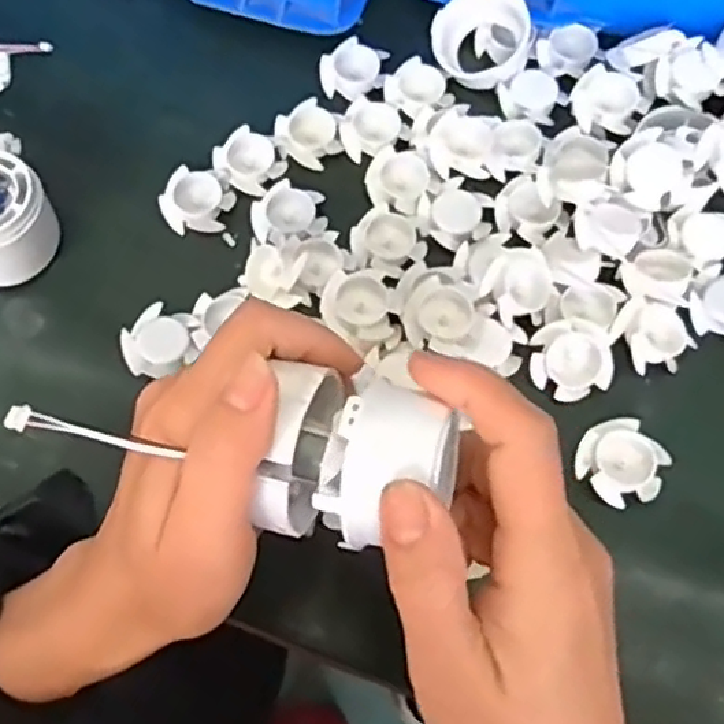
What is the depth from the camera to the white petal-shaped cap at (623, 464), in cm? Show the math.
Edge pixels: (574, 463), (671, 463)
Physical size parallel to the image plane ≈ 4.7 cm
Apparent size = 671 − 574 = 97 px
Focal length ≈ 800 px
Depth = focal length × physical size ÷ apparent size = 800 × 4.7 ÷ 97 = 38.8 cm
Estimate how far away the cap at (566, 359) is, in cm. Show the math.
Edge pixels: (529, 363), (614, 363)
Physical size parallel to the image plane ≈ 4.3 cm
Apparent size = 614 − 529 = 85 px
Depth = focal length × physical size ÷ apparent size = 800 × 4.3 ÷ 85 = 40.5 cm
